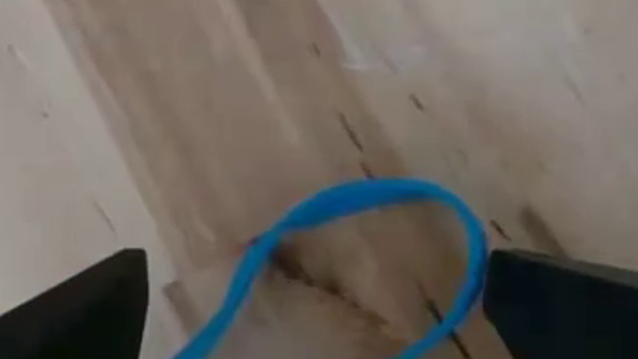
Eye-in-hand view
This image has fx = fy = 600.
Would you say the spot at <620, 176> is behind the spot at <30, 219>, depth-wise, from the camera's view? (Y/N)
Answer:
N
How far back from the lens is the spot at <413, 34>? Reply in plain English.
Answer:
Measured from the camera, the spot at <413, 34> is 4.0 inches away.
Measure the straight-line distance from the spot at <76, 143> to the spot at <498, 61>. Reply in plain English.
Answer:
The straight-line distance between the spot at <76, 143> and the spot at <498, 61> is 3.2 inches.
how far away is the spot at <76, 143> from the camera in this shot
Reply in plain English.
Answer:
The camera sees the spot at <76, 143> at a depth of 4.6 inches.
Work out how far the spot at <278, 100> is from the camera's viewpoint. Reply in plain English.
Answer:
As far as I can tell, the spot at <278, 100> is 4.2 inches from the camera.
For this image, determine the depth of the spot at <498, 61>. Reply in plain English.
Answer:
The distance from the camera to the spot at <498, 61> is 4.0 inches.
Camera distance of the spot at <544, 43>? Reply in plain English.
Answer:
From the lens, the spot at <544, 43> is about 3.9 inches away.
